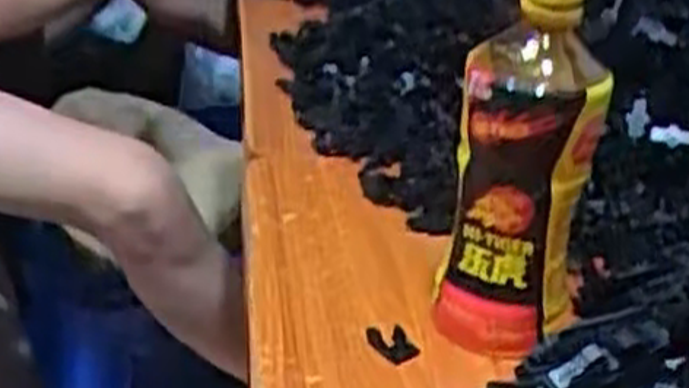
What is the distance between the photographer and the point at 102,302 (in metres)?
1.497

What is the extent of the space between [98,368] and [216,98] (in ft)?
1.701

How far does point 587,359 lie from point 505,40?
6.24 inches

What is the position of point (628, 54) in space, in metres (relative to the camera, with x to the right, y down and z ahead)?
(0.182, -0.090, 0.728)

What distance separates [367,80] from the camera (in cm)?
84.8

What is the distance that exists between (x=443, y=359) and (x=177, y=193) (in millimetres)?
545

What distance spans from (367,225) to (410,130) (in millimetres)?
118

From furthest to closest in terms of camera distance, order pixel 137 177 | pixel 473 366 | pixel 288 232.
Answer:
pixel 137 177 > pixel 288 232 > pixel 473 366

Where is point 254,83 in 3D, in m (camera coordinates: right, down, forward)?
(-0.070, -0.086, 0.896)

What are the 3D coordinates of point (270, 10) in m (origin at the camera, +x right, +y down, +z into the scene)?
(-0.073, -0.182, 1.145)

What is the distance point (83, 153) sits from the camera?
1057 mm

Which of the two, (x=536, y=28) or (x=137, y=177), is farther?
(x=137, y=177)

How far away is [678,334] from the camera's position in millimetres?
570

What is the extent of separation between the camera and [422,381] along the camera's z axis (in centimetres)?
58.0

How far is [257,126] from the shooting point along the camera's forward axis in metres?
0.860

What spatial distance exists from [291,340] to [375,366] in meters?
0.051

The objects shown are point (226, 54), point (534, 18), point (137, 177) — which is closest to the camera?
point (534, 18)

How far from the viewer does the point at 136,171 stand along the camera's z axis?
104.8 cm

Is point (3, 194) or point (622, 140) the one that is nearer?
point (622, 140)

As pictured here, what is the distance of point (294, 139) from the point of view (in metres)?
0.841

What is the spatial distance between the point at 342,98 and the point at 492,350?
339mm

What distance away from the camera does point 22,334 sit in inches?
67.25

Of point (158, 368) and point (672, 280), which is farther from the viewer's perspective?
point (158, 368)
